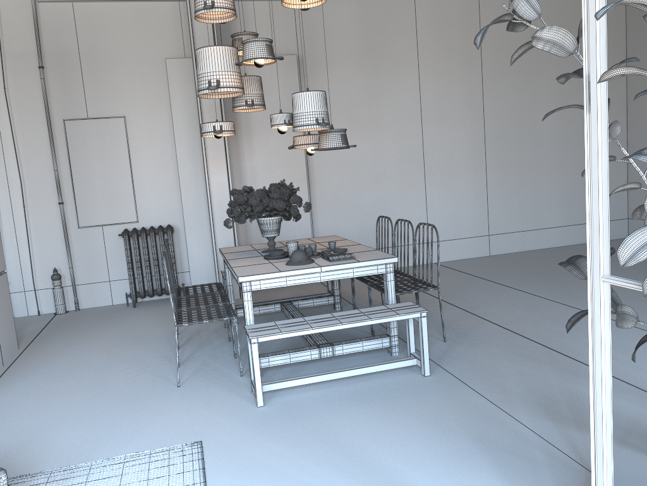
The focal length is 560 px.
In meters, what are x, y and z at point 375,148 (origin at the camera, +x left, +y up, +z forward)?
(-0.73, 1.33, 7.87)

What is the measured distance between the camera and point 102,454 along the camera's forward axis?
3.20 meters

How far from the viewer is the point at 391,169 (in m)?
7.96

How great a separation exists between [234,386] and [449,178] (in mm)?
5214

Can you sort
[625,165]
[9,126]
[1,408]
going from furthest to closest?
[625,165] → [9,126] → [1,408]

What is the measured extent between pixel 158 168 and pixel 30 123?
5.14ft

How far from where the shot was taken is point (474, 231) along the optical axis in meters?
8.39

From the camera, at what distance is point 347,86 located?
25.2 ft

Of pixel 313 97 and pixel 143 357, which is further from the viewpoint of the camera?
pixel 143 357

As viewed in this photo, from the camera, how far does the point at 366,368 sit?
13.0ft

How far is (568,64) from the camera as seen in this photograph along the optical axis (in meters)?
8.50

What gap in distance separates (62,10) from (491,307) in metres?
5.99

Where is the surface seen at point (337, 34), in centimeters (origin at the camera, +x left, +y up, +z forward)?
(-19, 281, 756)

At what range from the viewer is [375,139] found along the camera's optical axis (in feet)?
25.8

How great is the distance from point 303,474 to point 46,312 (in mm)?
5384

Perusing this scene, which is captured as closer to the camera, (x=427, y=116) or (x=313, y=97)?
(x=313, y=97)

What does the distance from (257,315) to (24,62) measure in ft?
13.5

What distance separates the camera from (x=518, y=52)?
191 centimetres

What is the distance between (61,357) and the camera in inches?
202

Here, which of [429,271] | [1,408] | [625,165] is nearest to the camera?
[1,408]

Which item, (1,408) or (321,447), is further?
(1,408)

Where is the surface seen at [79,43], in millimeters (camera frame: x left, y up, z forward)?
(2954, 2411, 6778)

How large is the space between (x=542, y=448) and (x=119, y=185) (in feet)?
19.2
